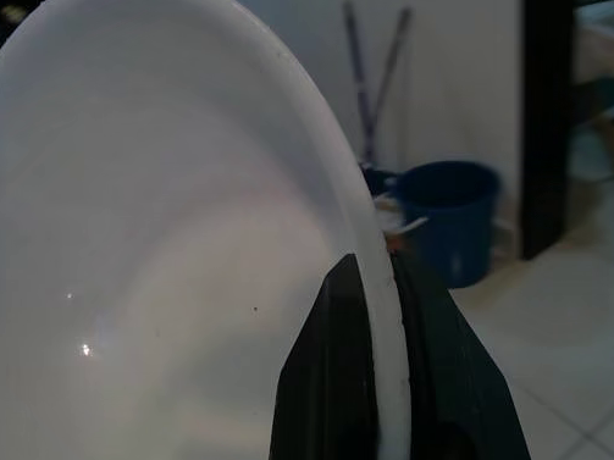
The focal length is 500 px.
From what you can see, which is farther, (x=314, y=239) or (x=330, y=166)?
(x=314, y=239)

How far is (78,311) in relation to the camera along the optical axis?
0.151 meters

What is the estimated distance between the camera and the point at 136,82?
0.117m

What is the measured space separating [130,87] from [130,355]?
7.7 centimetres

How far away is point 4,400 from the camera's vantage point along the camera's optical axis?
0.485 feet

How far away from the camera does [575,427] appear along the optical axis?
0.909m

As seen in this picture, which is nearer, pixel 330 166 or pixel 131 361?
pixel 330 166

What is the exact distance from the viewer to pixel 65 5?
10.1cm

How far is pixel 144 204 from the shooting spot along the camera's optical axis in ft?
0.453

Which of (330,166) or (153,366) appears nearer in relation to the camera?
(330,166)

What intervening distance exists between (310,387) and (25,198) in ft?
0.376

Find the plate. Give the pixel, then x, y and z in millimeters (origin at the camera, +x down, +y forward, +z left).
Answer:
(148, 272), at (12, 144, 45)

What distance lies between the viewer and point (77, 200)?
0.468 ft

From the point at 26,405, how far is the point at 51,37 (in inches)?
4.12

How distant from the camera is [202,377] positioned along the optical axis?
136 millimetres

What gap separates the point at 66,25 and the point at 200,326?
8.0 cm

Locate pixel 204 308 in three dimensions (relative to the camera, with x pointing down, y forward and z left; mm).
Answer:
(21, 135, 28)

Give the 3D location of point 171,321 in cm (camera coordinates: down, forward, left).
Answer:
(2.6, 14.1, 3.8)
